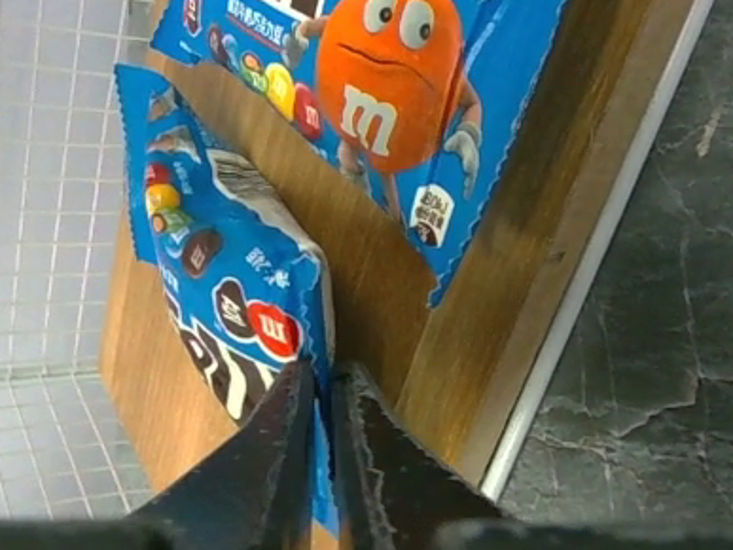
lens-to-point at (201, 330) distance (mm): 173
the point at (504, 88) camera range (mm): 114
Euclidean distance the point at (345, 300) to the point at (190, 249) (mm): 35
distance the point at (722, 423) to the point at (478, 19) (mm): 69
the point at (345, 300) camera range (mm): 179
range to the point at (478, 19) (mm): 117
